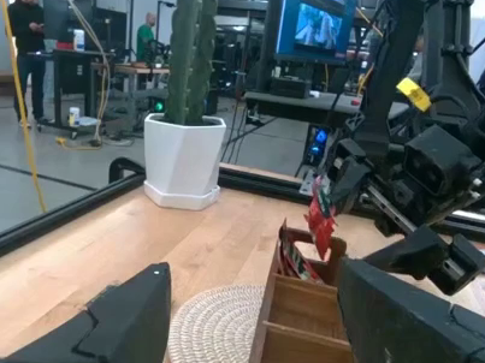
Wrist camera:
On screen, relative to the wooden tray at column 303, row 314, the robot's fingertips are higher.
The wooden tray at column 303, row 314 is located 0.269 m from the end effector's fingertips.
